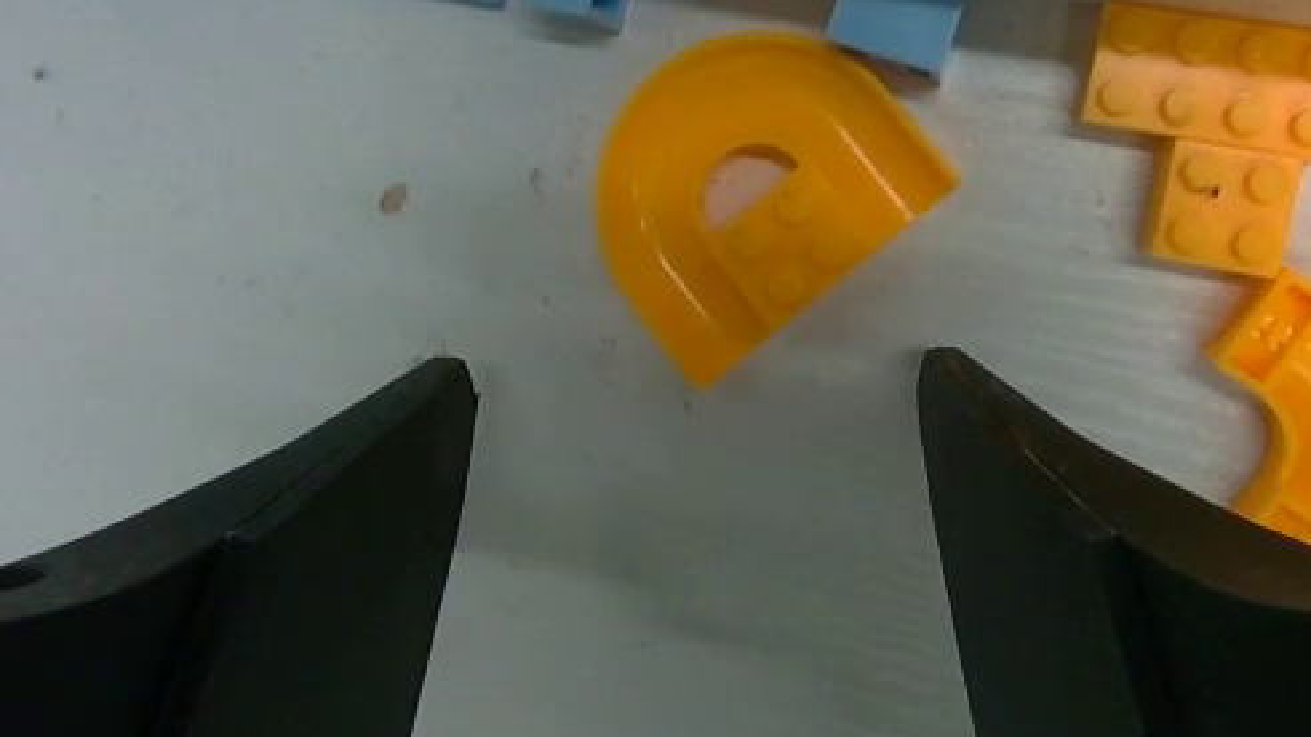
<question>The orange curved lego located at [711, 287] is fixed in place; which horizontal direction should the yellow face brick located at [1173, 73] be shifted to reach it?</question>
<answer>Left</answer>
<question>Would the orange curved lego located at [711, 287] turn out narrow enough for fingers spreading to 3.1 centimeters?</question>
<answer>No</answer>
<question>Ignoring horizontal offset, is the orange curved lego located at [711, 287] down or up from the yellow face brick located at [1173, 73] in the frame?</question>
<answer>Down</answer>
